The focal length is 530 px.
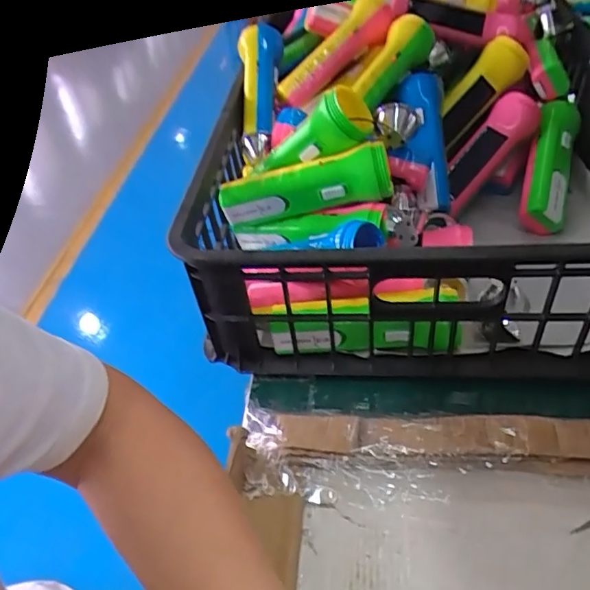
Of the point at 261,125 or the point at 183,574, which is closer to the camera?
the point at 183,574

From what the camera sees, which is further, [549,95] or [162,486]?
[549,95]

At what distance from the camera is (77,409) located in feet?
0.932

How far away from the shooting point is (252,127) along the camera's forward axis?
575 mm

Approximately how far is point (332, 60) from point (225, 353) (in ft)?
1.138

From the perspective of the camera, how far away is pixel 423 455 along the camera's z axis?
1.252 ft

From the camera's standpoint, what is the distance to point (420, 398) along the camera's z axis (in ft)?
1.447

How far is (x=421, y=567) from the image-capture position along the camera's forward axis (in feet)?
1.131

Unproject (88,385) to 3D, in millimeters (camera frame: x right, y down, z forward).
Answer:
(-115, 50, 296)

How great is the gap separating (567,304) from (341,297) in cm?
17.3

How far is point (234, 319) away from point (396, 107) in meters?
0.234

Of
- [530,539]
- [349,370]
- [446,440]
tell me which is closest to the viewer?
[530,539]

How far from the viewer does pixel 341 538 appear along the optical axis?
0.362 metres

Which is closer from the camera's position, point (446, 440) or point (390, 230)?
point (446, 440)

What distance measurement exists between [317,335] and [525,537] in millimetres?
203

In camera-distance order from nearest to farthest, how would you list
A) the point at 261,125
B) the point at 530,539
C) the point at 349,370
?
the point at 530,539 → the point at 349,370 → the point at 261,125

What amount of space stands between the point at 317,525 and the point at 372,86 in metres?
0.445

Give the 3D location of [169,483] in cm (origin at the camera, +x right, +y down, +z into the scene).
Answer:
(-6.5, 9.7, 27.5)

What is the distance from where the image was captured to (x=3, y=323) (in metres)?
0.268

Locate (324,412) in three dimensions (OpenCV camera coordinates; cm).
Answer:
(2.4, 9.3, 42.1)

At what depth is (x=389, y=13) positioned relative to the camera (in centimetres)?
59.2

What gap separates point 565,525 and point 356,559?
0.139m

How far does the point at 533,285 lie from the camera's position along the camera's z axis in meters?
0.468
